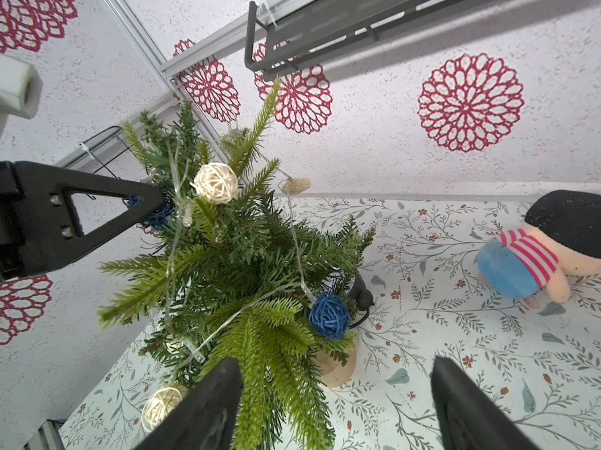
can u tell if the striped plush doll at column 557, row 253 is left or right of gripper -> right
Is the blue ball at column 328, row 315 at a distance of less than 6 centimetres from the tips of the gripper fingers? -> nope
Still short of the striped plush doll at column 557, row 253 after the jaws advance 50 centimetres straight ahead? -> nope
